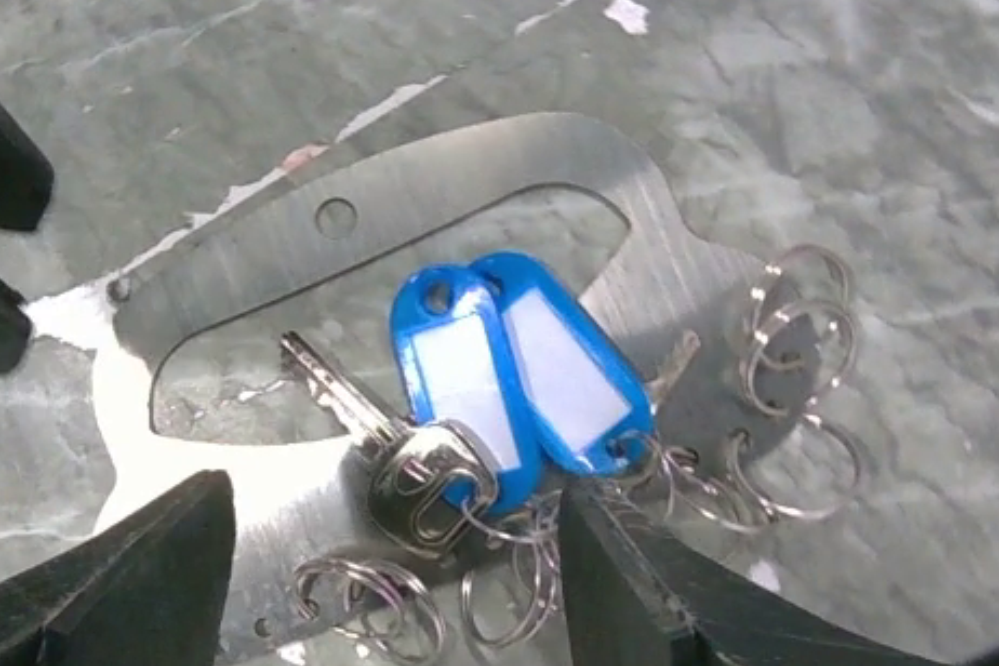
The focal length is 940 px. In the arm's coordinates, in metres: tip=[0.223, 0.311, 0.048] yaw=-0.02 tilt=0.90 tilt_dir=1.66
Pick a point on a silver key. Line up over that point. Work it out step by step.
Silver key: pixel (431, 459)
Spot straight below the gripper: (426, 479)
Error right in the image ≈ 0.001 m
Error up in the image ≈ 0.004 m
Image right, in the arm's axes = (cos(yaw), sin(yaw)) = (cos(-0.02), sin(-0.02)) = (1.000, -0.020)
Image up, in the arm's axes = (-sin(yaw), cos(yaw)) = (0.020, 1.000)
Move = error right * image right + error up * image up = 0.001 * (1.000, -0.020) + 0.004 * (0.020, 1.000) = (0.001, 0.004) m
Goal = tip + move = (0.223, 0.311) + (0.001, 0.004) = (0.224, 0.315) m
Distance to move = sqrt(0.001^2 + 0.004^2) = 0.004 m
Already lined up (within 0.02 m)? 0.004 < 0.02, so yes
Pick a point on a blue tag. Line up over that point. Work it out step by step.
Blue tag: pixel (584, 392)
Spot straight below the gripper: (426, 479)
Error right in the image ≈ 0.030 m
Error up in the image ≈ 0.017 m
Image right, in the arm's axes = (cos(yaw), sin(yaw)) = (cos(-0.02), sin(-0.02)) = (1.000, -0.020)
Image up, in the arm's axes = (-sin(yaw), cos(yaw)) = (0.020, 1.000)
Move = error right * image right + error up * image up = 0.030 * (1.000, -0.020) + 0.017 * (0.020, 1.000) = (0.030, 0.016) m
Goal = tip + move = (0.223, 0.311) + (0.030, 0.016) = (0.253, 0.327) m
Distance to move = sqrt(0.030^2 + 0.016^2) = 0.034 m
Already lined up (within 0.02 m)? 0.034 >= 0.02, so no
